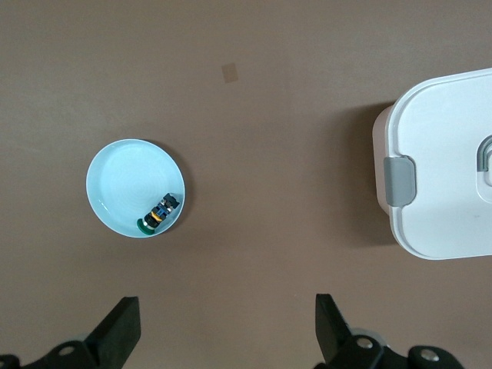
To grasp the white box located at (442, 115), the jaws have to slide right.
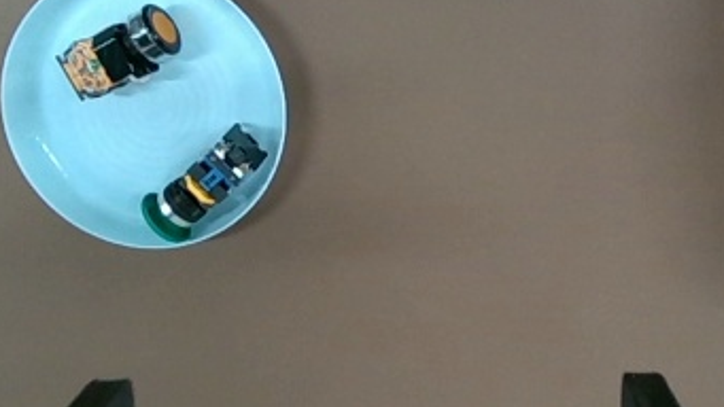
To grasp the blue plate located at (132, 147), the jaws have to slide left.
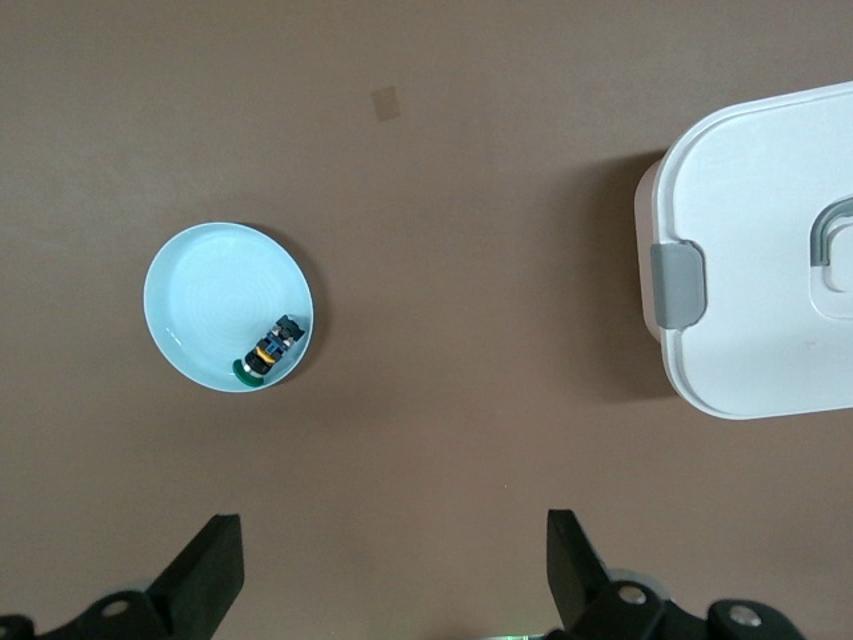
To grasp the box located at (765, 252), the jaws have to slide right.
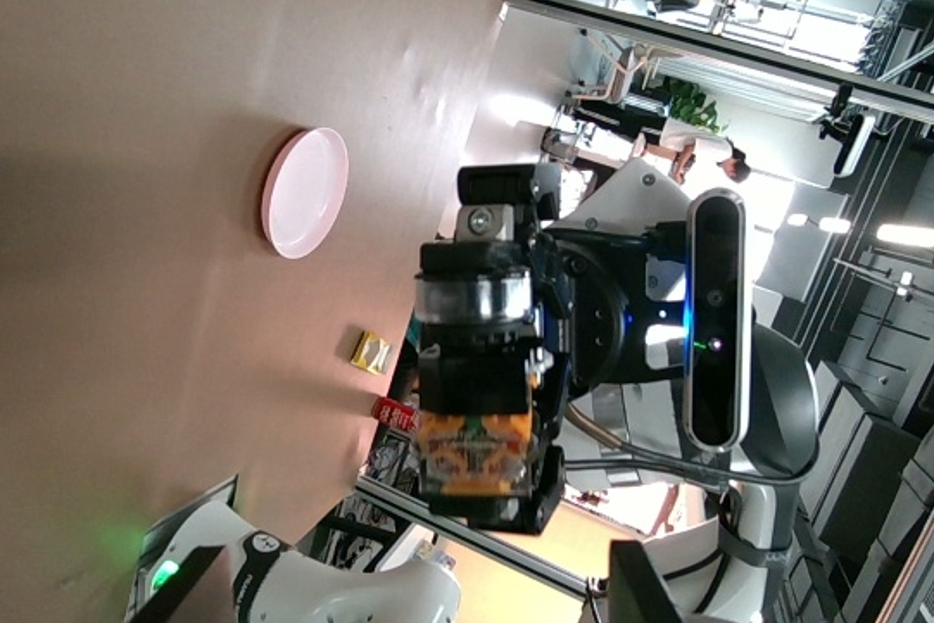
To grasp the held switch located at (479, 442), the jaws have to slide right.
